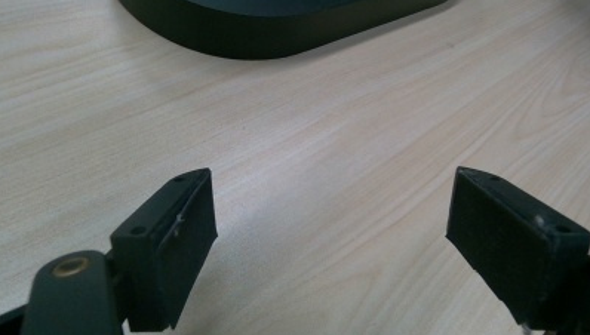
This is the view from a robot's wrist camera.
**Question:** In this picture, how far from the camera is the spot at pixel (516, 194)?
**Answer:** Close to 3.0 in.

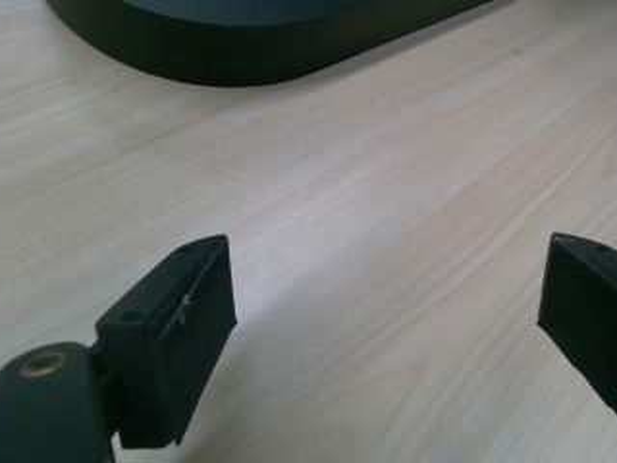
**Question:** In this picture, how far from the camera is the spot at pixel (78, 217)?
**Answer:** Close to 5.5 in.

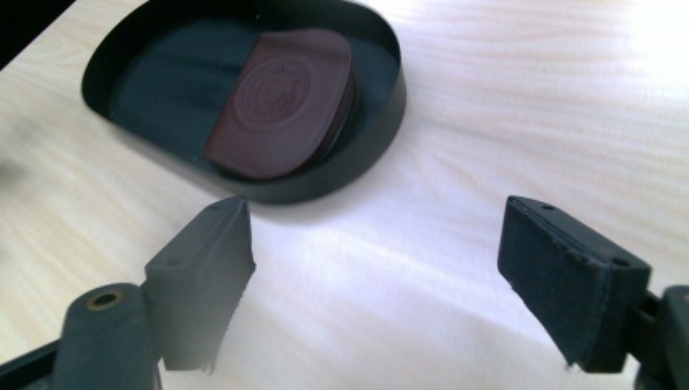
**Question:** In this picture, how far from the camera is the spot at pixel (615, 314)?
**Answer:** Close to 2.6 in.

